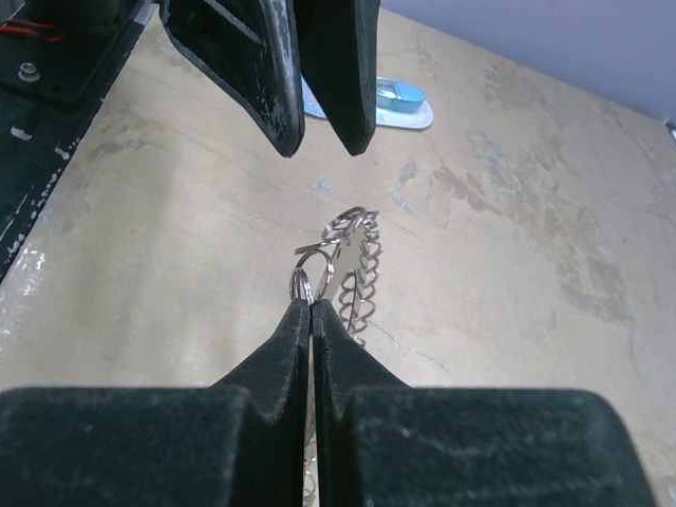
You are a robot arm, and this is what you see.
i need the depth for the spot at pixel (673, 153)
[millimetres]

660 millimetres.

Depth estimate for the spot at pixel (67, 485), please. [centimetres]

2.9 centimetres.

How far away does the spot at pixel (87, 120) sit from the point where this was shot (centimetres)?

32.2 centimetres.

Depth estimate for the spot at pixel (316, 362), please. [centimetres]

9.5 centimetres.

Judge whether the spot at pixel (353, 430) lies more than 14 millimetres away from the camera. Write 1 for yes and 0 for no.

1

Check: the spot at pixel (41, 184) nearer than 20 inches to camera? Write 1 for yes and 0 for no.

1

